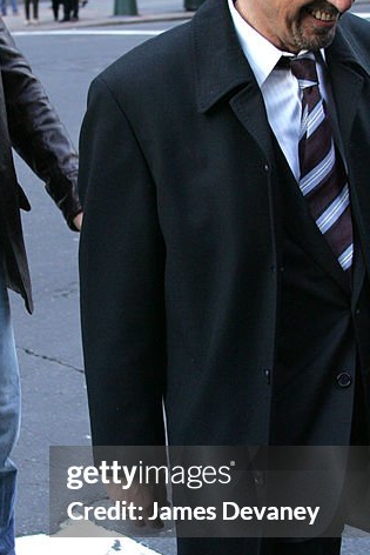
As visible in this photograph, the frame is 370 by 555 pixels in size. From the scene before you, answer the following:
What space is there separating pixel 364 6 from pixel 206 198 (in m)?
23.4

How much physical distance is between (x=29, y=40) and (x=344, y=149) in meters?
17.7

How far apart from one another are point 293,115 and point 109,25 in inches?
846

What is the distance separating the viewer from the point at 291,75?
229 centimetres

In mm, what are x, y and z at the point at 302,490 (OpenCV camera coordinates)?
(212, 386, 2325)

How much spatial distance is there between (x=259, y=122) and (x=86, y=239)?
1.28 feet

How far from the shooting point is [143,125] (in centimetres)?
226

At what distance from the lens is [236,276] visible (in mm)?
2230

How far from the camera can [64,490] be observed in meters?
4.27

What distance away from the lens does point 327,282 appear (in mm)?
2302

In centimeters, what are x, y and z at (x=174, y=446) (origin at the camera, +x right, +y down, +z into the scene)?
(-2, 32, 240)

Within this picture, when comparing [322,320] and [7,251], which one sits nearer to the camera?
[322,320]

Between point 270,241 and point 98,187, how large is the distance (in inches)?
13.2

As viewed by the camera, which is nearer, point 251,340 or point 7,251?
point 251,340

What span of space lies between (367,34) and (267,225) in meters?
0.49

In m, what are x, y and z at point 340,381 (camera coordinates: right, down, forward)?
(0.28, 0.19, 2.32)

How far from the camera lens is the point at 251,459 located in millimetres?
2330

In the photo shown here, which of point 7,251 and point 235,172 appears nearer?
point 235,172

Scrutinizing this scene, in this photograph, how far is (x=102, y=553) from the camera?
3766 millimetres

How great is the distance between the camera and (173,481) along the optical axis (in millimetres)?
2404

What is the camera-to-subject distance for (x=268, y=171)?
2.21 metres
